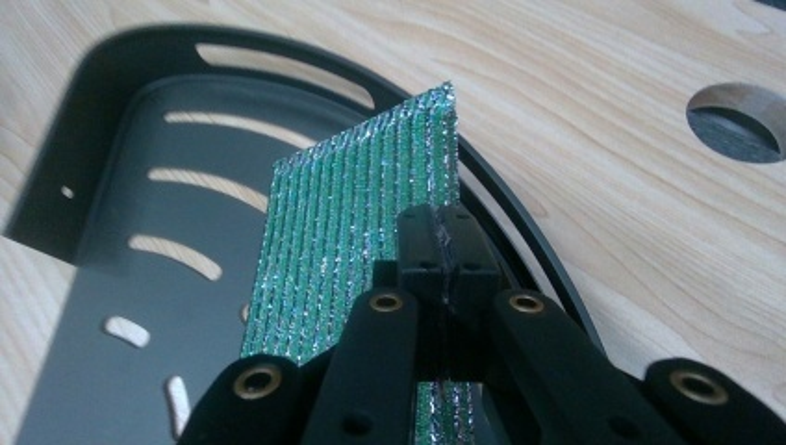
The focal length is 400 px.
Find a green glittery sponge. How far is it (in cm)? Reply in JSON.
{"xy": [380, 169], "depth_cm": 14.5}
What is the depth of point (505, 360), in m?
0.066
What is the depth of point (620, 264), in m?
0.170
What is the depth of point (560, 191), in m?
0.188
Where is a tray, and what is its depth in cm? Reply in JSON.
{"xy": [175, 125], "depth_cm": 23.3}
